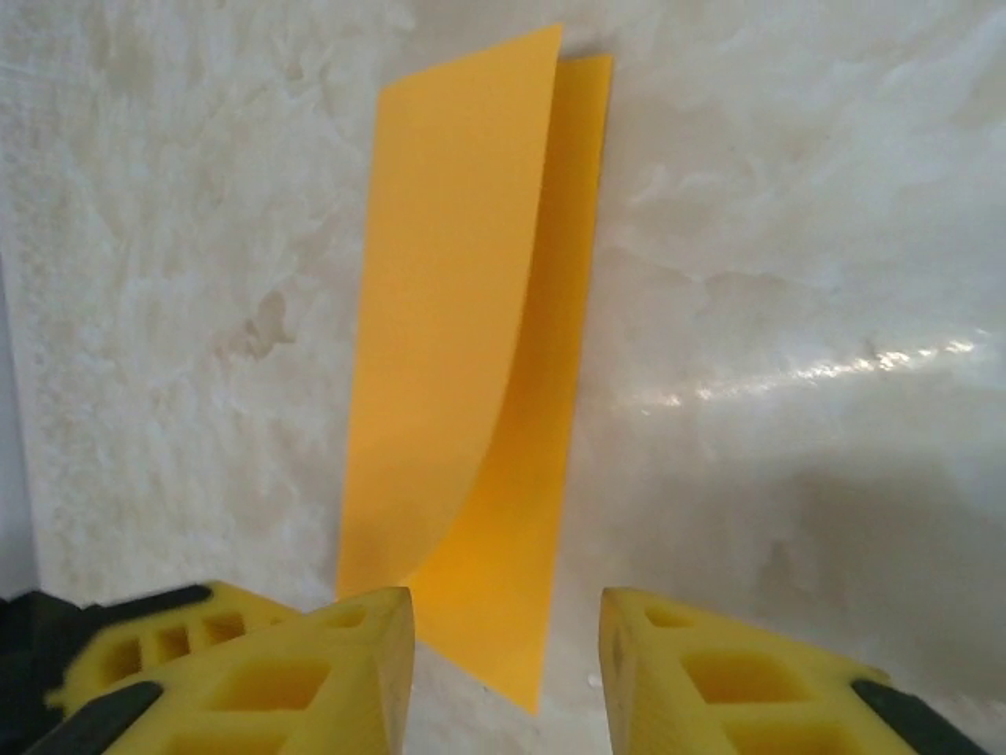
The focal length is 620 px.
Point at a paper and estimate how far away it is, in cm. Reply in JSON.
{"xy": [488, 140], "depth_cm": 18.0}
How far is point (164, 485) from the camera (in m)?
0.386
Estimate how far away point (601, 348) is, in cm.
17.1
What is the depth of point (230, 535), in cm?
32.9
